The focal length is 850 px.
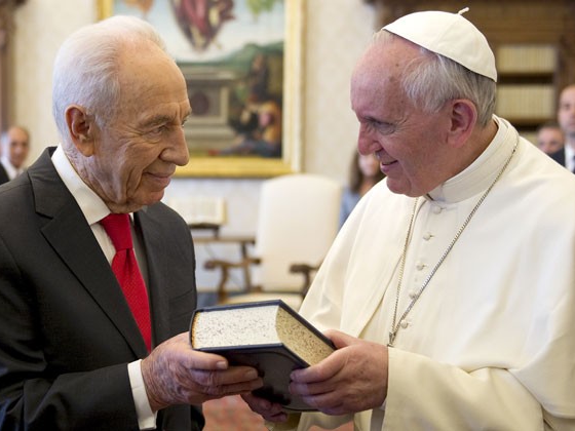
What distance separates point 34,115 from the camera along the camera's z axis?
9.50 meters

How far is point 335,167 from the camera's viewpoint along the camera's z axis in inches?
379

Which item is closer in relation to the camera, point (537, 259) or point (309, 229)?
point (537, 259)

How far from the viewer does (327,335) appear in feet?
6.08

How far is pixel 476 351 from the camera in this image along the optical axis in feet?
6.26

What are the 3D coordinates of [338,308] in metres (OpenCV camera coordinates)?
(0.14, 0.25, 2.28)

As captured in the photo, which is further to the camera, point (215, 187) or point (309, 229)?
point (215, 187)

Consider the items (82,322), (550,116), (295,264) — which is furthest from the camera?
(550,116)

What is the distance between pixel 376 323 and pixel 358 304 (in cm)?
7

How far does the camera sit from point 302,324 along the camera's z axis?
171 centimetres

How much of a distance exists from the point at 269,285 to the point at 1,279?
4.89 metres

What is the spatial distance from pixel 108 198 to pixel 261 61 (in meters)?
7.68

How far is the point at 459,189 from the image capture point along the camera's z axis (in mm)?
2117

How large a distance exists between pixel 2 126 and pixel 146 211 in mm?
7334

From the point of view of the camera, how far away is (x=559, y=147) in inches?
274

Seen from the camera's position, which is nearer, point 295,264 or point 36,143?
point 295,264

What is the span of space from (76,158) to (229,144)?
7.61 metres

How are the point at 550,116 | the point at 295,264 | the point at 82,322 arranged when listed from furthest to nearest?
1. the point at 550,116
2. the point at 295,264
3. the point at 82,322

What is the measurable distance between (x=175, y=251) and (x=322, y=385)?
0.72 meters

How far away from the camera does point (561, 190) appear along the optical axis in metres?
1.99

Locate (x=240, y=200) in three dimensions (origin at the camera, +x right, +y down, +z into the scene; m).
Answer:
(-0.53, -0.17, 9.62)

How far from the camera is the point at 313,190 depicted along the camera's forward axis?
6.69 meters

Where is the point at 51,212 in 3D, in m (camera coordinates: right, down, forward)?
(-0.53, -0.01, 1.91)
